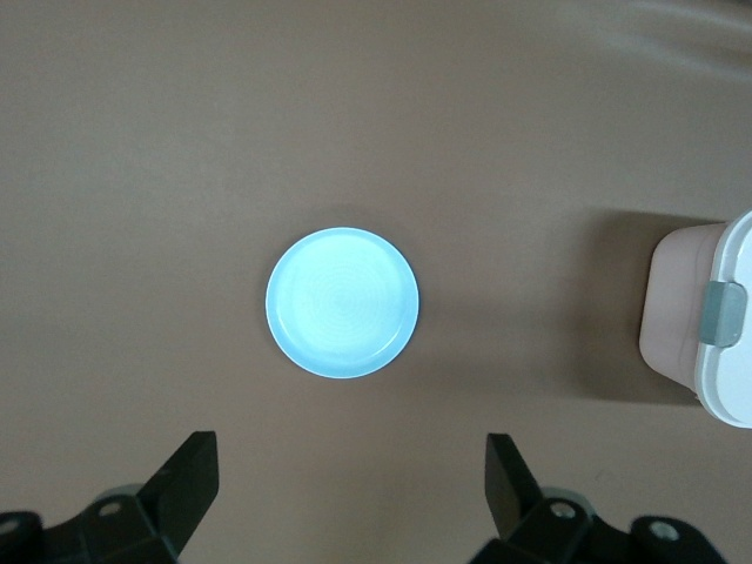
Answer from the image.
tcp to the light blue plate at (x=343, y=288) along the approach axis, how far
(in cm) Digits only.
=> 40.7
With a tolerance of 3 cm, is the gripper pointed at the light blue plate at (x=343, y=288)?
=> No.
